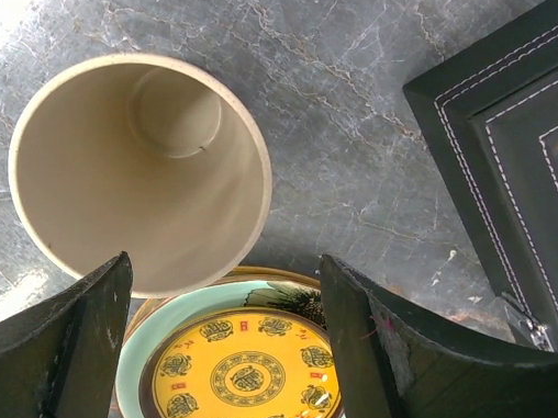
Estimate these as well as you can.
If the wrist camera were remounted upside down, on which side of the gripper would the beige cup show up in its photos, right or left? right
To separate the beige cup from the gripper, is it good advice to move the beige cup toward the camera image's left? yes
